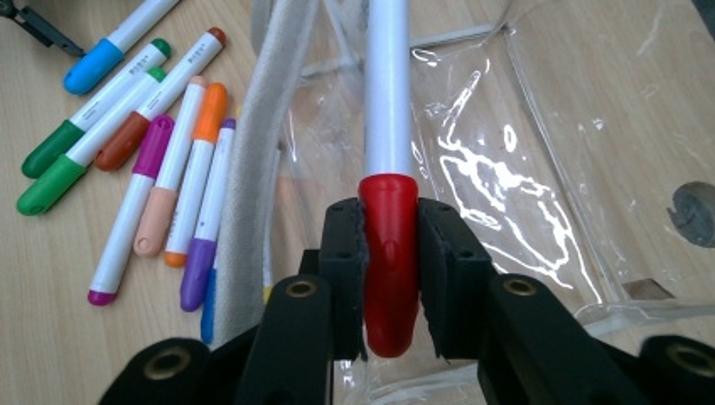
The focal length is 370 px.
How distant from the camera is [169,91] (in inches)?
10.53

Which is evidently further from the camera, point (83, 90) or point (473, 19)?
point (473, 19)

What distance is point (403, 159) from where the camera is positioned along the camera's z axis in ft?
0.385

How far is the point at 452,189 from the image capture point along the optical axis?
0.271m

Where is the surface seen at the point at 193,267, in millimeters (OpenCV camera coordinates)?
(-107, 42, 238)

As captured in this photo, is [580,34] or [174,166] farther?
[580,34]

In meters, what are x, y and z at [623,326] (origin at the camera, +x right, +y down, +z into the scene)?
(0.185, 0.086, 0.253)

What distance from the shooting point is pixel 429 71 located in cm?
29.1

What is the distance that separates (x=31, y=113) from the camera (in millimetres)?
273

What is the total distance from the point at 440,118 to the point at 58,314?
302 mm

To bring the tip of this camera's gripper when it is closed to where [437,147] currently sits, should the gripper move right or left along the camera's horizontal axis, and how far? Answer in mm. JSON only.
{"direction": "right", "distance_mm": 52}

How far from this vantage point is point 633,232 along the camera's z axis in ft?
0.885

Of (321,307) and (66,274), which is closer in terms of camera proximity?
(321,307)

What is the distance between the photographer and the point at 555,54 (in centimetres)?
29.9

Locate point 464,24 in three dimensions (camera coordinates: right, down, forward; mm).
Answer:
(89, -147, 302)

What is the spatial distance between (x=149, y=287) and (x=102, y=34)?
0.673ft

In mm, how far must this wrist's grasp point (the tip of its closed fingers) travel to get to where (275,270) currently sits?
162

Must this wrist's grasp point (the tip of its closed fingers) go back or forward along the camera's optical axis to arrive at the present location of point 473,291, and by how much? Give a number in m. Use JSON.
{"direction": "back", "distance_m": 0.036}

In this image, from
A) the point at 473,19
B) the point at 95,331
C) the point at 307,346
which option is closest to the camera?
the point at 307,346

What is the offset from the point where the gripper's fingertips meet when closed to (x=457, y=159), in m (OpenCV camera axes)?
(0.067, -0.039, 0.164)

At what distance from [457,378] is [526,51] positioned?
0.845 ft

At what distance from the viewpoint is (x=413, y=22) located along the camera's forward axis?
0.300 m

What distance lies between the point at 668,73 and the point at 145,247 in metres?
0.422

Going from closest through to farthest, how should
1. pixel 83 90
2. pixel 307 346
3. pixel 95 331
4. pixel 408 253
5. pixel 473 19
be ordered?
pixel 307 346
pixel 408 253
pixel 95 331
pixel 83 90
pixel 473 19

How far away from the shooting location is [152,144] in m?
0.255

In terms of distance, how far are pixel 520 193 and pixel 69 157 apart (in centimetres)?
32.1

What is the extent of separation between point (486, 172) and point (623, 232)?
0.109m
